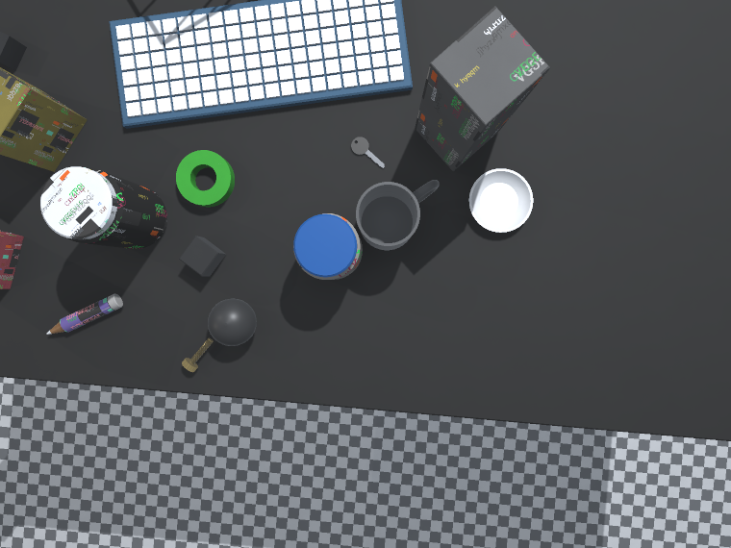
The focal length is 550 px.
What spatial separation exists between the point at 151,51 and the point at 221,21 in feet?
0.307

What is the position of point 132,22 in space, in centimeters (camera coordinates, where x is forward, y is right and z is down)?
(68.4, -28.5, -30.7)

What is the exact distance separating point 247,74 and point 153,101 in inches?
4.69

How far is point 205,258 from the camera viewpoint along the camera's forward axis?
0.659 m

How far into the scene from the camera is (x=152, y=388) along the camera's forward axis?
0.695 m

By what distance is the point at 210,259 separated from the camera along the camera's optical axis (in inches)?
25.95

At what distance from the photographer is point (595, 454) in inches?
60.13

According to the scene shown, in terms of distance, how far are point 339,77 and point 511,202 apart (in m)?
0.259

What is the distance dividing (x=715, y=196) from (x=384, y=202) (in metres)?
0.407

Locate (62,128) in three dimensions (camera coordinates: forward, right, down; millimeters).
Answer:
(665, -360, -173)

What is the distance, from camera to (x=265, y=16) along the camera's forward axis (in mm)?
677

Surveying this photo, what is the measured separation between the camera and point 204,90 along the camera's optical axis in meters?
0.680

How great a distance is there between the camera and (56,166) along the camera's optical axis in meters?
0.696

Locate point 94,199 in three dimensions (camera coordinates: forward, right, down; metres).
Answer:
(0.554, -0.268, -0.074)

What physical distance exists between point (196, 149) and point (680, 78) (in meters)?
0.604

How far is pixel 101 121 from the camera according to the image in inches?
27.50

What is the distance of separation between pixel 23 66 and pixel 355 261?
0.494 meters

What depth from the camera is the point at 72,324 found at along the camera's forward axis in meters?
0.680
